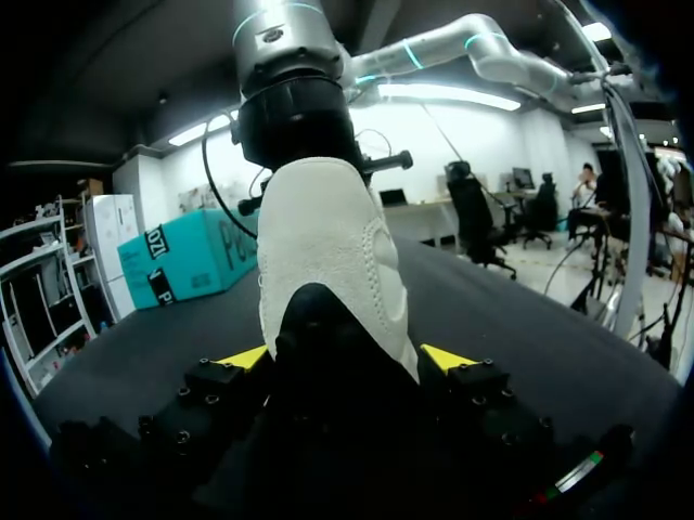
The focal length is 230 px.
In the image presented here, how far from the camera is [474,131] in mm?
3017

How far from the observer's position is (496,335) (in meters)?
0.134

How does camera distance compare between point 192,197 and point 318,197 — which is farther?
point 192,197

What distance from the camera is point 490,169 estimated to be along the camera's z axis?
318.7 centimetres

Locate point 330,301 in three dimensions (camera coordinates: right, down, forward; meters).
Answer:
(-0.006, 0.013, 0.081)

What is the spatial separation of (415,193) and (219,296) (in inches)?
128.22

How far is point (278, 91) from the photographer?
91 mm

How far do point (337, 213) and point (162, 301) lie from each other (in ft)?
1.600

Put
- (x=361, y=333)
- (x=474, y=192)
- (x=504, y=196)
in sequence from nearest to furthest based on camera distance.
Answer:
(x=361, y=333)
(x=474, y=192)
(x=504, y=196)

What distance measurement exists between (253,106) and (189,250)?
34.9cm

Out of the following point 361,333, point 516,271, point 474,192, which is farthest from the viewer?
point 516,271

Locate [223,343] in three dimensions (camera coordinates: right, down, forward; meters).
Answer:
(-0.124, 0.079, 0.197)

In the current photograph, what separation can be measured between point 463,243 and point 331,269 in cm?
215.8

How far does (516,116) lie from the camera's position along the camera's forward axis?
294.2 centimetres

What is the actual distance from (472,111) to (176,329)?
4602mm

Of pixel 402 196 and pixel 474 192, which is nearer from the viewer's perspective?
pixel 474 192

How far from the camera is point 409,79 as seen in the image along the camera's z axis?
7.547 feet

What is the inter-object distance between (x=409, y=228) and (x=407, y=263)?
3060mm

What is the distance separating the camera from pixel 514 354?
109 mm

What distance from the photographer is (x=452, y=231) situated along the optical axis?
331.9 cm

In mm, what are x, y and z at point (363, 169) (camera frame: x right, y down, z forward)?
(13, -75, 168)

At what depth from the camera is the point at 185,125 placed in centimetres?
211.5

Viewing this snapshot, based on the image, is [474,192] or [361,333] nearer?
[361,333]
